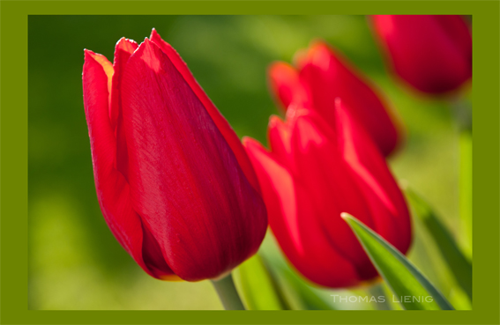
the red tulip located at (167, 166) distance from viewpoint (millimetres): 207
the blurred red flower located at (328, 192) overall length (millimetres): 55
the blurred red flower located at (328, 192) real width (millimetres): 37
width of the red tulip located at (167, 166) in scene (millimetres): 38
the red tulip located at (167, 166) maximum length (millimetres): 65
